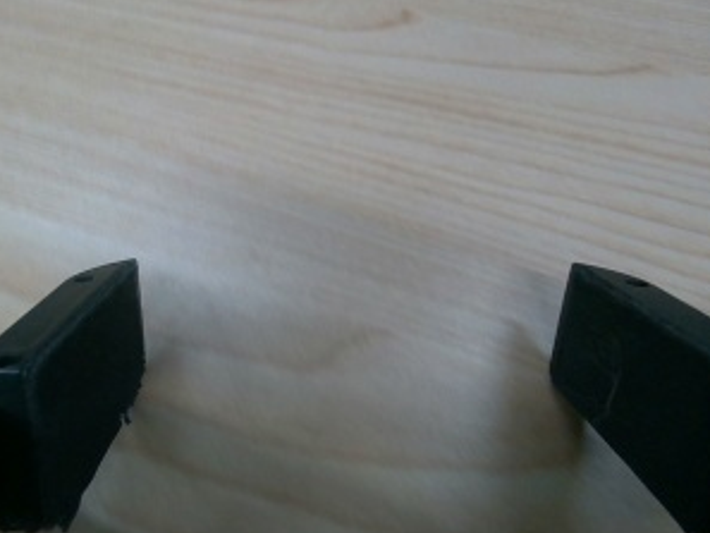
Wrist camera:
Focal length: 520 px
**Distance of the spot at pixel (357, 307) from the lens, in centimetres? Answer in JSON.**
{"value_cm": 10.7}

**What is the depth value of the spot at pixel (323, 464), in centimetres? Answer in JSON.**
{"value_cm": 9.3}

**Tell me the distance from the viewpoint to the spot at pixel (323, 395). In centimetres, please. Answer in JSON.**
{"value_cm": 9.8}

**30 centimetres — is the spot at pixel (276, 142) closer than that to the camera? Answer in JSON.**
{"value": true}

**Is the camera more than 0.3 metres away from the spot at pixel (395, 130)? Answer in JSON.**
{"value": false}

